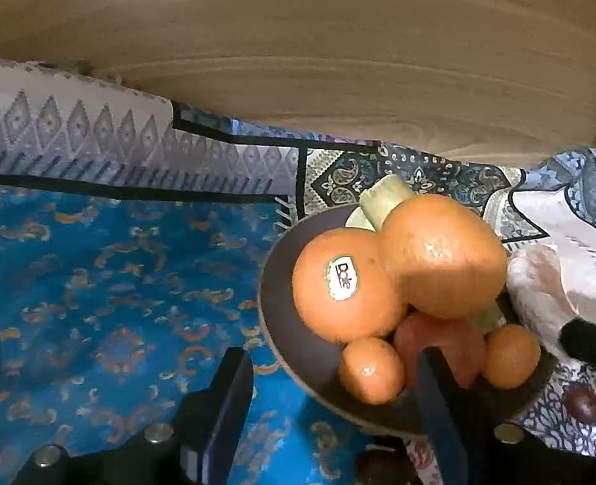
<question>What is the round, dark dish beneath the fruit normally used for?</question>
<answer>Holding or serving food</answer>
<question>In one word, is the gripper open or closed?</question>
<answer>Open</answer>
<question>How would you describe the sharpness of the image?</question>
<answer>Slightly soft, but clear enough</answer>
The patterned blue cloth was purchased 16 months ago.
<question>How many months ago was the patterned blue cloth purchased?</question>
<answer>16 months ago</answer>
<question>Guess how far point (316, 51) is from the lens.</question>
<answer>Close to 29.1 centimetres.</answer>
